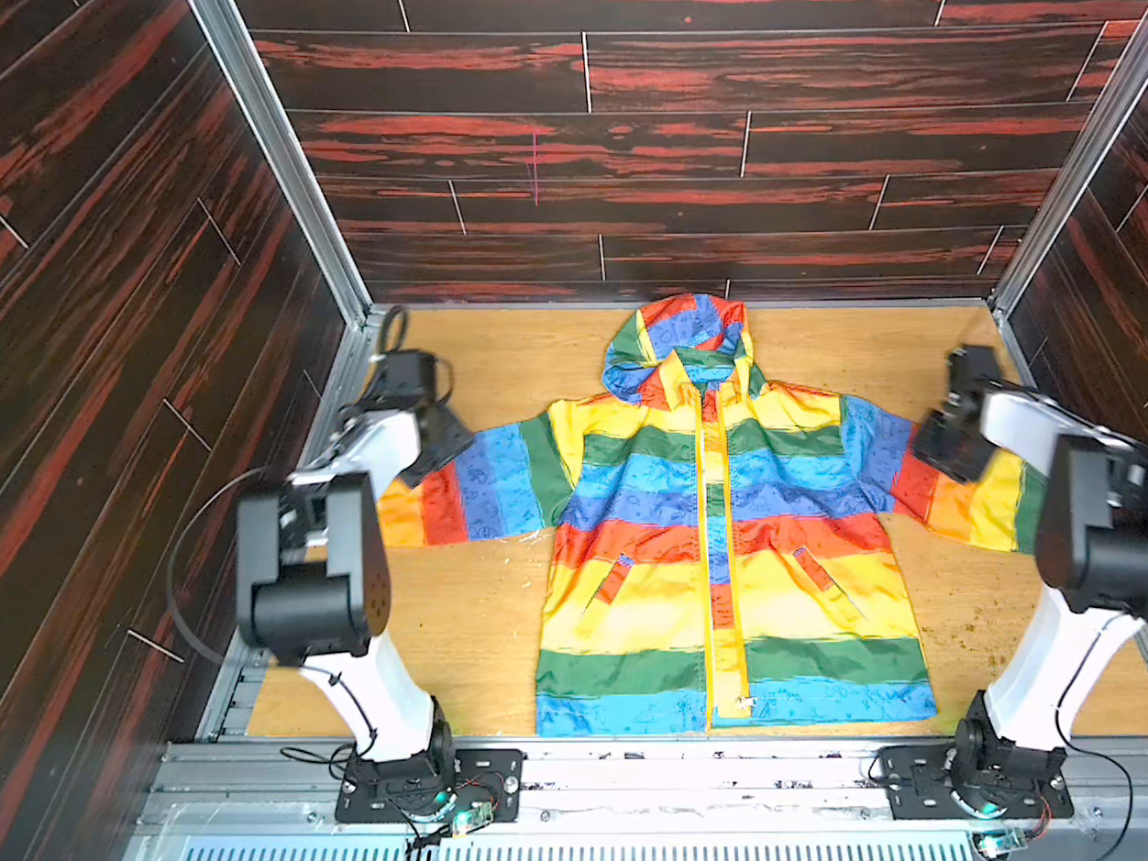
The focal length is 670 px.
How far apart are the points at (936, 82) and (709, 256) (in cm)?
42.5
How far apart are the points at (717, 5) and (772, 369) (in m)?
0.558
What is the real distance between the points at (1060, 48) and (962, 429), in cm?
53.7
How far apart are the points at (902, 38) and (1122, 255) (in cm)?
43.3
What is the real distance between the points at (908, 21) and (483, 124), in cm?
58.5
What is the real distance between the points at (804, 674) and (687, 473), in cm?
31.6
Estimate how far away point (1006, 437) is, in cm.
70.3
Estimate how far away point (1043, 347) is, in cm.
114.5
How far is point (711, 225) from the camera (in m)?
1.100
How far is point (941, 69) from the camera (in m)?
0.911
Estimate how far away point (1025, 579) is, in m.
0.911
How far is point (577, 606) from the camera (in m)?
0.870
